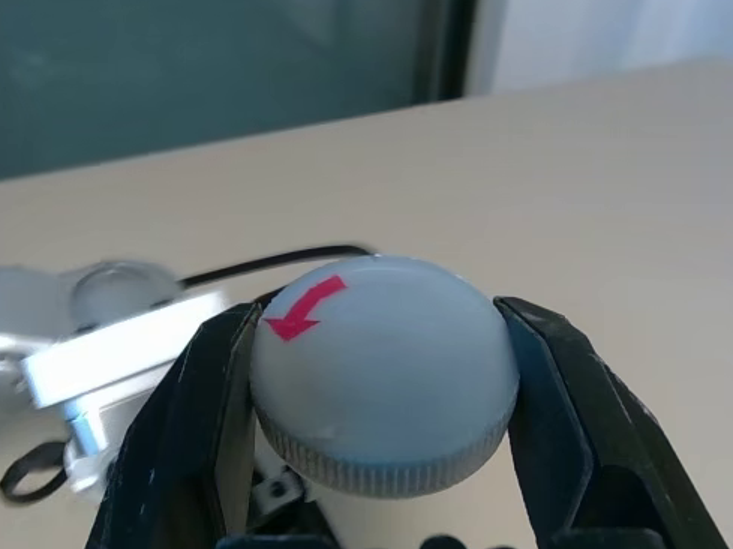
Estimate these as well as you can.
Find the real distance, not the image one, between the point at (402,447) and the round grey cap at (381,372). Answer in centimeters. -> 1.5
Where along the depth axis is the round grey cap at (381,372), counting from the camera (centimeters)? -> 11.1
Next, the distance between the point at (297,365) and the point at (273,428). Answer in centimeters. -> 1.3
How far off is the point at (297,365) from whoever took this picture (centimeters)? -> 11.1
